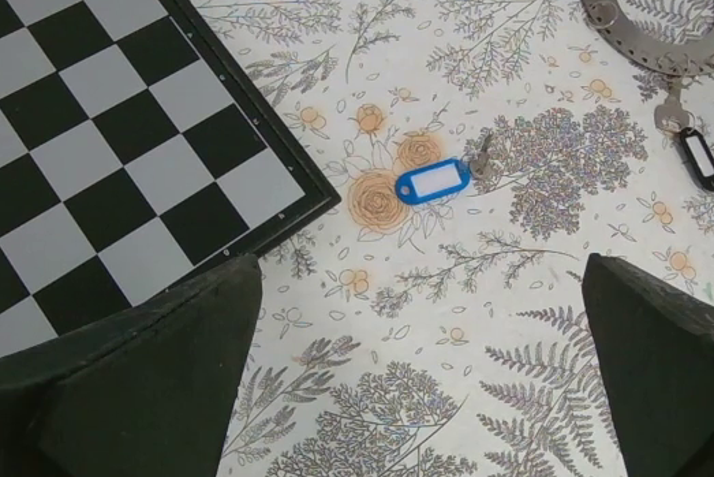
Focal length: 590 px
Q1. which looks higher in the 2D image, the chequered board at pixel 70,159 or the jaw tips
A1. The chequered board at pixel 70,159

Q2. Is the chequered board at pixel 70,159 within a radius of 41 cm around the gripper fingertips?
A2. Yes

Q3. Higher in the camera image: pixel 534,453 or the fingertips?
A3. The fingertips

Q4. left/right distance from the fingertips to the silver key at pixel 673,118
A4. 17.7 cm right

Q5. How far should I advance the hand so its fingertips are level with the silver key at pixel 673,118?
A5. 23.0 cm

